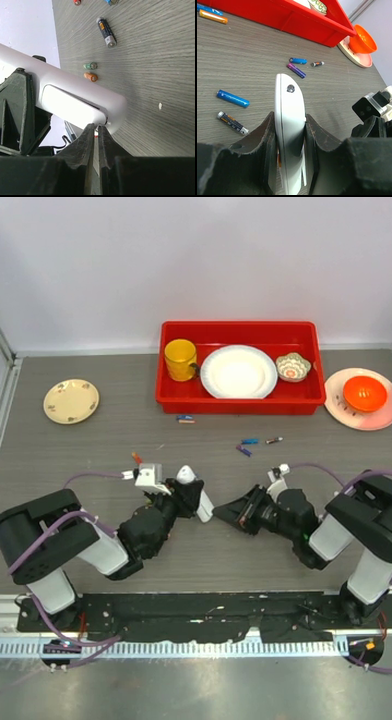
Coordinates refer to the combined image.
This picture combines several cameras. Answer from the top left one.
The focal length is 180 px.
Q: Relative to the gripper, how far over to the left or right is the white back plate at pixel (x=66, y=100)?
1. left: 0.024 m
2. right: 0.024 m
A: 1
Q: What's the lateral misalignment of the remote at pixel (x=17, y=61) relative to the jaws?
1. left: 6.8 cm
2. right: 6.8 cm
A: 1
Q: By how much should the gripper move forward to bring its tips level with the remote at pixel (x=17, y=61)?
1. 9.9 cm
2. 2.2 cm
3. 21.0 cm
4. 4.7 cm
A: 4
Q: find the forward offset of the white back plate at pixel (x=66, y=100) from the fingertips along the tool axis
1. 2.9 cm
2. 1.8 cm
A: 2
